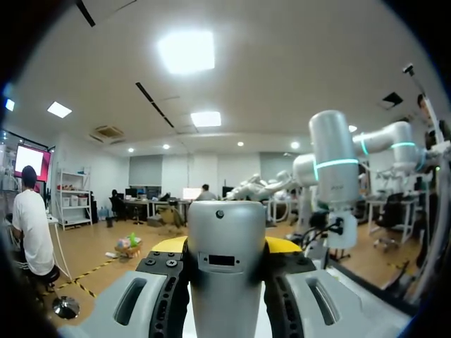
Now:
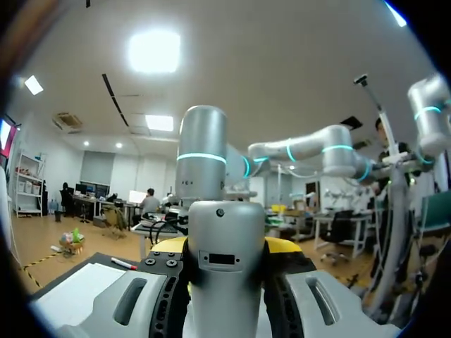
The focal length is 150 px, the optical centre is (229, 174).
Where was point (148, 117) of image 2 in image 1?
[193, 115]
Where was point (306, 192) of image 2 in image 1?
[359, 173]
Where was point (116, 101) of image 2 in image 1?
[157, 105]
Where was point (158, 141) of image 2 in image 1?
[207, 137]
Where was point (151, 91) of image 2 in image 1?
[192, 91]
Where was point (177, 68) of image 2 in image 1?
[215, 64]
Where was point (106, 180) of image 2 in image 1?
[157, 181]
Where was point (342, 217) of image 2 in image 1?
[393, 200]
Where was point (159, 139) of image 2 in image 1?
[208, 135]
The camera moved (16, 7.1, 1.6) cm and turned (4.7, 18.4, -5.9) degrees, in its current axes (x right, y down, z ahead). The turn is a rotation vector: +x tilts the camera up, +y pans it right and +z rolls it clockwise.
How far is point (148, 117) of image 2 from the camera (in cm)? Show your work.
In image 1: (193, 115)
Lens distortion: too large to triangulate
Depth ≈ 258.2 cm
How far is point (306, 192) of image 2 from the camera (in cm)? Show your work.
In image 1: (359, 173)
Lens distortion: too large to triangulate
Depth ≈ 464.4 cm
